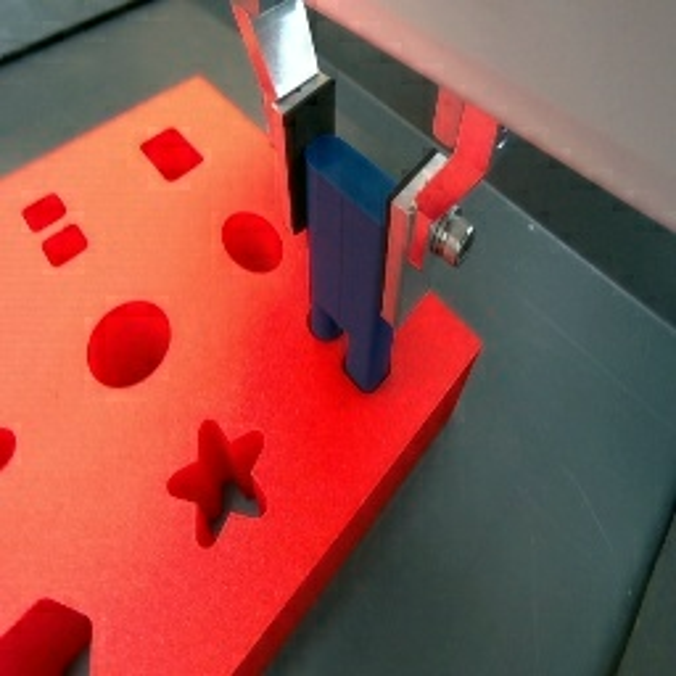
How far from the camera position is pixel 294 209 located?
148mm

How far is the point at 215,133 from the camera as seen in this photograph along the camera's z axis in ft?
0.831

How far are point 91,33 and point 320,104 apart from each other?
1.261ft

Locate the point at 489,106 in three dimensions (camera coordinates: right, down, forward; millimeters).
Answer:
(28, -30, 71)

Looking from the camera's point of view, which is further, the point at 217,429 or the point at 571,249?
the point at 571,249

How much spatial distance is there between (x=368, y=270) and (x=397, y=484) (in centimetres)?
10.0

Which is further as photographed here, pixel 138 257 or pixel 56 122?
pixel 56 122

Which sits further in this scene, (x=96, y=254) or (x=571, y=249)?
(x=571, y=249)

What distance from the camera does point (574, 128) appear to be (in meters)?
0.063

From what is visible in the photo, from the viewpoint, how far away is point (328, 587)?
0.188 meters

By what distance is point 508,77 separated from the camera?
0.067 metres

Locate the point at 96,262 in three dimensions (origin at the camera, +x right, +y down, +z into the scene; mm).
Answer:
(-116, -28, 203)

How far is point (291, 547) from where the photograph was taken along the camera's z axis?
5.91 inches

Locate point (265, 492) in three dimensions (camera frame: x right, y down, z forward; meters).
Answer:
(-0.025, 0.045, 0.158)

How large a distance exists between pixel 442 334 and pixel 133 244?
0.158 meters

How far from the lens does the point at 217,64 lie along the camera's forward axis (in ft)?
1.243

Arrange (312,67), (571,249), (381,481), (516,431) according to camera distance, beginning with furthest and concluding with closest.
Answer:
(571,249)
(516,431)
(381,481)
(312,67)

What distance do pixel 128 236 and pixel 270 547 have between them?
0.466 ft

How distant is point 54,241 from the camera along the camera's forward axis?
0.693ft

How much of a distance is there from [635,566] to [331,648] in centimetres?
15.1

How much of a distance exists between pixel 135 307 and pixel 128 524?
0.080 metres

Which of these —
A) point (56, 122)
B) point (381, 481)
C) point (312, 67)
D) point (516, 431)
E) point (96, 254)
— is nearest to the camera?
point (312, 67)

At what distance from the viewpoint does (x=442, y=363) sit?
188 millimetres
